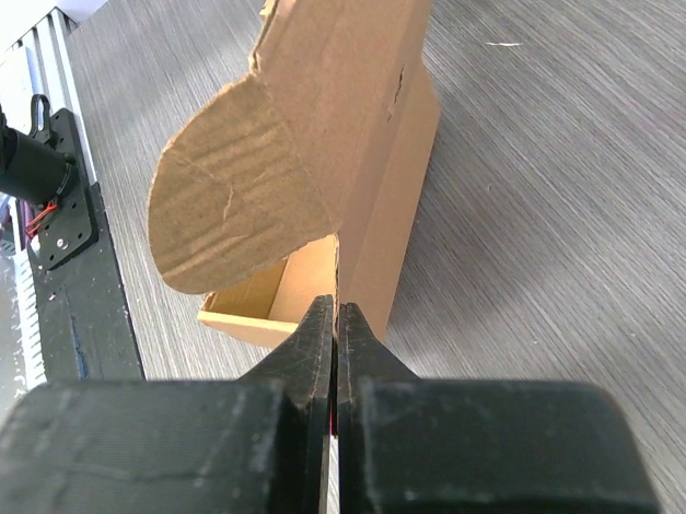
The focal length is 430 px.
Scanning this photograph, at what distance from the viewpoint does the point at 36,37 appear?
1.941ft

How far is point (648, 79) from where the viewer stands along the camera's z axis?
26.1 cm

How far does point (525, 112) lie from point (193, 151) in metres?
0.263

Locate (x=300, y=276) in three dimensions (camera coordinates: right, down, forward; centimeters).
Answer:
(-2.9, 1.3, 29.2)

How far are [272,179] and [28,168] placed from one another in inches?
17.04

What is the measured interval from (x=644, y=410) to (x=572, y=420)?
23.8 cm

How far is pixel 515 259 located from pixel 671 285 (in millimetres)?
79

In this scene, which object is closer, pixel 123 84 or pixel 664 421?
pixel 664 421

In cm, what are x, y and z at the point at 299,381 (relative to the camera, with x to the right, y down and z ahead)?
(-0.8, 2.3, 7.8)

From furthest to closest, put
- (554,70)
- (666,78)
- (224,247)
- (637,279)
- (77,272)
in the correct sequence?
(77,272)
(554,70)
(666,78)
(637,279)
(224,247)

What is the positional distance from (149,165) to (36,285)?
0.559 ft

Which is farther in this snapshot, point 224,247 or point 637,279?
point 637,279

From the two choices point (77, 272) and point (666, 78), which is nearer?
point (666, 78)

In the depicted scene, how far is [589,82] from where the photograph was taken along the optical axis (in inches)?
10.81

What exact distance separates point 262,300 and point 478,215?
6.01 inches

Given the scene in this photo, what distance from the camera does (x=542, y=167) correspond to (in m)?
0.271

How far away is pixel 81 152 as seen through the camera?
1.537 feet

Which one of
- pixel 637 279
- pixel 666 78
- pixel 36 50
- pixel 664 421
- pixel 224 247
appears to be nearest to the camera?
pixel 224 247

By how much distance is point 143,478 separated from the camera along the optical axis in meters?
0.030

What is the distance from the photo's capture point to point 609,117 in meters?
0.264

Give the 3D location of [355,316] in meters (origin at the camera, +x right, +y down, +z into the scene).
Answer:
(0.003, 0.017, 0.123)

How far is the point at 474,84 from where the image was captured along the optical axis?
30.7cm

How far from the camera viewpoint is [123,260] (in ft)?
1.299
